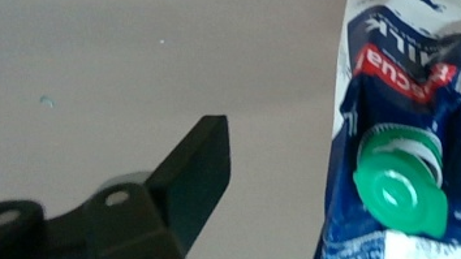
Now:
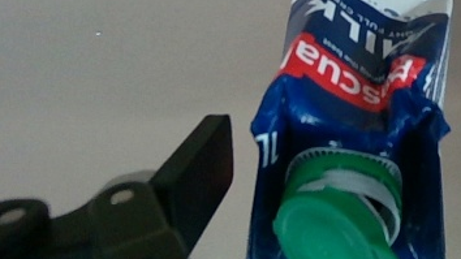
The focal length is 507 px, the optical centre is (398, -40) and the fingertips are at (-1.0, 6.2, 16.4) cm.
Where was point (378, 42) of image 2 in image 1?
[417, 53]
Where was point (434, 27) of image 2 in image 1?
[459, 44]
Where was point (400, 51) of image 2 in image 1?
[435, 60]
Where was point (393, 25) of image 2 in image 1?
[427, 41]
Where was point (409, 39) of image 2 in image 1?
[441, 52]
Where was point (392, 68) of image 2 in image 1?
[432, 72]
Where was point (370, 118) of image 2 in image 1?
[419, 106]
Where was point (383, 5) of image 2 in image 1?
[418, 25]
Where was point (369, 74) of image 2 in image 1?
[413, 76]
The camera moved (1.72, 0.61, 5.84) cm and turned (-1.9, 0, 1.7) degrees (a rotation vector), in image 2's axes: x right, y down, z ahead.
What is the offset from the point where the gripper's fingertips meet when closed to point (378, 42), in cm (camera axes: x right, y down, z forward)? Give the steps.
In image 1: (417, 53)
Lens distortion: small
With the camera's turn undone = (417, 53) rotated by (1.9, 0, -1.7) degrees = (419, 35)
Parallax in x = 419 - 378 = 41 px
Pixels from centre = 419 - 398 = 21 px
Depth = (focal length × move right - pixels from centre × move ahead) / parallax = (507 × 1.72 - 21 × 5.84) / 41 = (872.04 - 122.64) / 41 = 749.4 / 41 = 18.3 cm
Right of the camera = (x - centre x) × depth / focal length = (378 - 398) × 18.3 / 507 = -0.7 cm
Down from the camera = (y - centre y) × depth / focal length = (42 - (-40)) × 18.3 / 507 = 3.0 cm
From the fingertips = (right, down, depth) - fingertips = (-0.7, 3.0, 18.3) - (-1.0, 6.2, 16.4) = (0.3, -3.2, 1.9) cm
If I closed now, would that point be between the fingertips? no
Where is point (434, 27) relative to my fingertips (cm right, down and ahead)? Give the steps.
In image 1: (459, 44)
Lens distortion: small
With the camera's turn undone = (459, 44) rotated by (1.9, 0, -1.7) degrees = (461, 25)
Parallax in x = 461 - 434 = 27 px
Pixels from centre = 461 - 398 = 63 px
Depth = (focal length × move right - pixels from centre × move ahead) / parallax = (507 × 1.72 - 63 × 5.84) / 27 = (872.04 - 367.92) / 27 = 504.12 / 27 = 18.7 cm
Right of the camera = (x - centre x) × depth / focal length = (434 - 398) × 18.7 / 507 = 1.3 cm
Down from the camera = (y - centre y) × depth / focal length = (27 - (-40)) × 18.7 / 507 = 2.5 cm
From the fingertips = (right, down, depth) - fingertips = (1.3, 2.5, 18.7) - (-1.0, 6.2, 16.4) = (2.3, -3.7, 2.3) cm
If I closed now, would that point be between the fingertips? no
